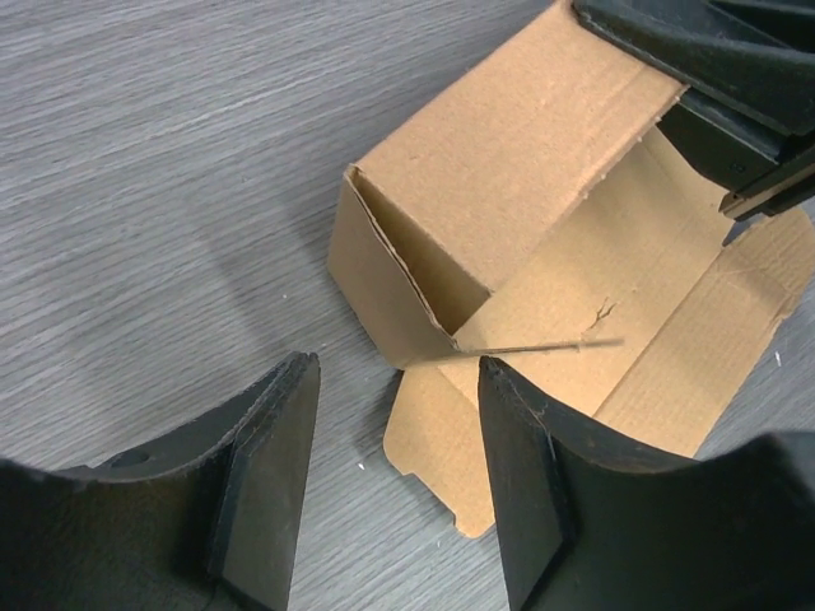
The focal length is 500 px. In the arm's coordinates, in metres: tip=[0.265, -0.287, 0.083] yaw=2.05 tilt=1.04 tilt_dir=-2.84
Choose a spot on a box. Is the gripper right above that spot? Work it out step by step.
Box: at (527, 215)
Where the gripper would land: (352, 372)
Error right in the picture: about 0.023 m
Error up in the picture: about 0.038 m
Picture right, in the arm's axes = (cos(yaw), sin(yaw)) = (cos(2.05), sin(2.05)) = (-0.461, 0.887)
Picture up, in the arm's axes = (-sin(yaw), cos(yaw)) = (-0.887, -0.461)
Move = error right * picture right + error up * picture up = 0.023 * (-0.461, 0.887) + 0.038 * (-0.887, -0.461) = (-0.044, 0.003) m
Target = tip + move = (0.265, -0.287) + (-0.044, 0.003) = (0.221, -0.284) m
Distance to move = sqrt((-0.044)^2 + 0.003^2) = 0.044 m
Lined up (within 0.02 m)? 0.044 >= 0.02, so no
